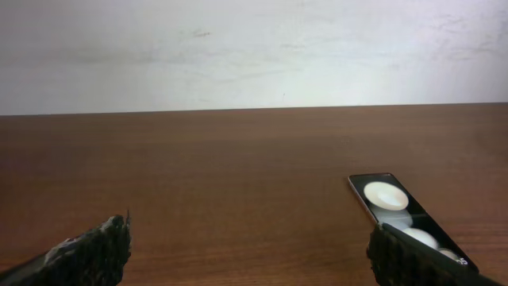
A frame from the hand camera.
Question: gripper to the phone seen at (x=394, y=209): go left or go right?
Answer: right

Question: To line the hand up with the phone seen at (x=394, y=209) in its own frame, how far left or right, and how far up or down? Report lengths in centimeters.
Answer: right 18.3 / down 15.3

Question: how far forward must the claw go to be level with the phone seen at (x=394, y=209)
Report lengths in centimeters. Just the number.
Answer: 19.4

